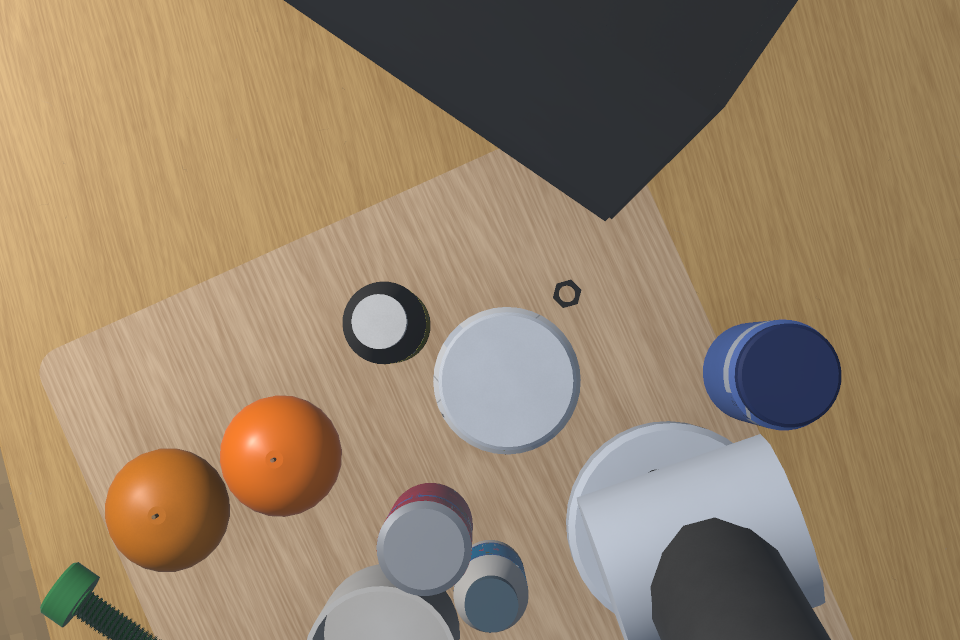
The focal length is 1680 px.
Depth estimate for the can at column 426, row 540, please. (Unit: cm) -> roughly 93.2 cm
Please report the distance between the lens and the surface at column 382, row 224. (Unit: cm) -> roughly 106.9 cm
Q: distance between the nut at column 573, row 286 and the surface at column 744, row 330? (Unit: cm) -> roughly 12.9 cm
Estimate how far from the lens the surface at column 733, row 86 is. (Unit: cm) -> roughly 57.4 cm
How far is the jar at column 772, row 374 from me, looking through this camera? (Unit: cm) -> roughly 93.1 cm
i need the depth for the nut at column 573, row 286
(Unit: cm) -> roughly 105.9 cm
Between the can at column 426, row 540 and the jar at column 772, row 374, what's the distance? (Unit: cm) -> roughly 21.3 cm
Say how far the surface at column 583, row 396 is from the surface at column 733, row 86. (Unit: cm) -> roughly 50.9 cm
